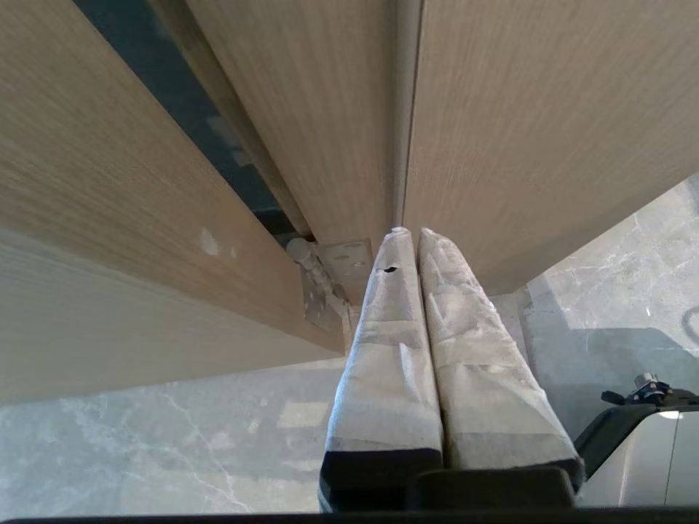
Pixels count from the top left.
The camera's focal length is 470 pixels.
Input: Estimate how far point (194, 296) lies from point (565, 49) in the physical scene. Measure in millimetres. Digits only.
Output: 139
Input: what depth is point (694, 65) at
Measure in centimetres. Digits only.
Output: 15.2
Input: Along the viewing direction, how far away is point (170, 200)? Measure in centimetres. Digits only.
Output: 14.5
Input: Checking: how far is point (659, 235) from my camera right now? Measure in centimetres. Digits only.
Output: 68.6
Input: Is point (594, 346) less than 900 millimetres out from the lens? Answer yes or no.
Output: Yes.
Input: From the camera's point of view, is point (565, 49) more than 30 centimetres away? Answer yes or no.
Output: No.
